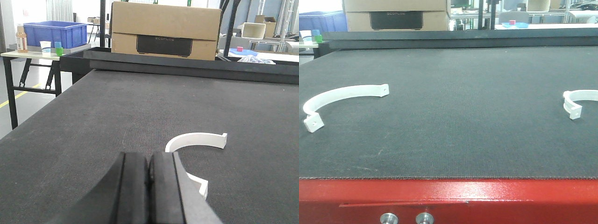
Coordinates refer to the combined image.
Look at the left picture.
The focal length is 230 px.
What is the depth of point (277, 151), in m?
0.456
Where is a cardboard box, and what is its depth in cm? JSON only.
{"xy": [166, 30], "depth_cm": 97.1}
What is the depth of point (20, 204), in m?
0.290
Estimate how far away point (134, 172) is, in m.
0.092
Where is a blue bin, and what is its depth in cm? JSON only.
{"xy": [53, 31], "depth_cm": 149.5}
